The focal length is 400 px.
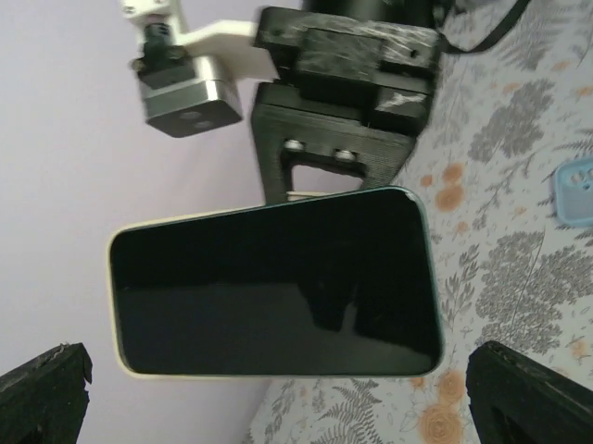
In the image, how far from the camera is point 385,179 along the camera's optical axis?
0.16m

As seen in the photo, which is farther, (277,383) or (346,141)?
(277,383)

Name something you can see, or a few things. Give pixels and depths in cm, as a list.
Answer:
- phone [273, 283]: 16.5 cm

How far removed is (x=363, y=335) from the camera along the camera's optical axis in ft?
0.51

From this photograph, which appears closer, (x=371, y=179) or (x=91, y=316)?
(x=371, y=179)

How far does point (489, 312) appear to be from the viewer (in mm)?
430

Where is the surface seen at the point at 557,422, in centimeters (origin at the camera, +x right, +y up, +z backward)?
(4.2, -3.3, -6.8)

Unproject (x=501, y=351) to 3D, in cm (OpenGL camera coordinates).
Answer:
(4.2, -2.7, -8.5)

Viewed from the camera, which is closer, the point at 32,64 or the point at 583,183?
the point at 32,64

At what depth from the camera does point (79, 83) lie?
42.5cm

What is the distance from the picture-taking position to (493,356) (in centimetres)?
8.6

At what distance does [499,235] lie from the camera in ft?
1.53

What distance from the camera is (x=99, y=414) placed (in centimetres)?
47.2

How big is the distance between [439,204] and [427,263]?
0.43 metres

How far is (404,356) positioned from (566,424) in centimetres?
8.9

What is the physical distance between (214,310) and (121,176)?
0.34 meters

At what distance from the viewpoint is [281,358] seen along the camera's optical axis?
16.8cm
